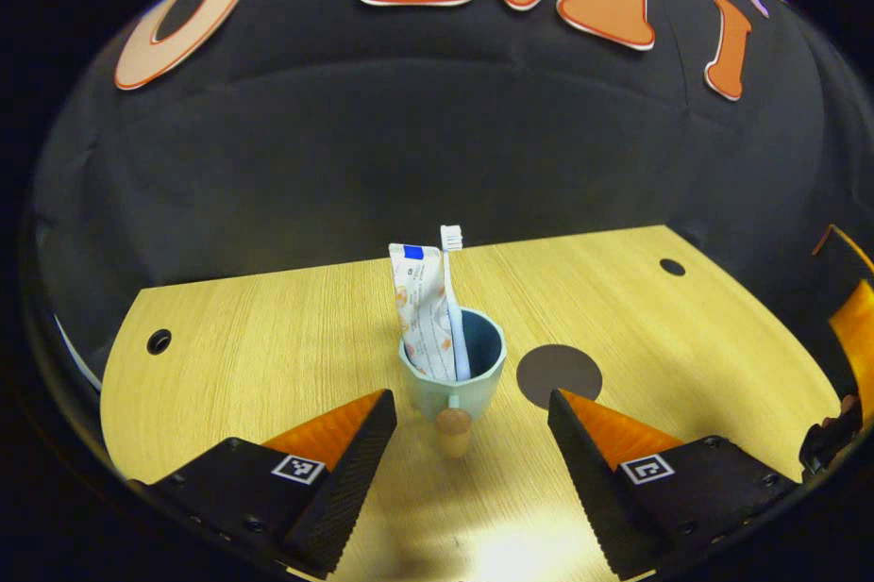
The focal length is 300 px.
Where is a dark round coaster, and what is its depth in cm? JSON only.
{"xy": [556, 366], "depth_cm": 32.2}
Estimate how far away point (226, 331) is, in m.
0.317
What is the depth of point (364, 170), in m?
0.343
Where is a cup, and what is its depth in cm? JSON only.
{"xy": [451, 401], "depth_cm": 19.4}
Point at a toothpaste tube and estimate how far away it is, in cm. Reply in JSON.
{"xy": [417, 274], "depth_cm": 19.9}
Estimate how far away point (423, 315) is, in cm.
20.7
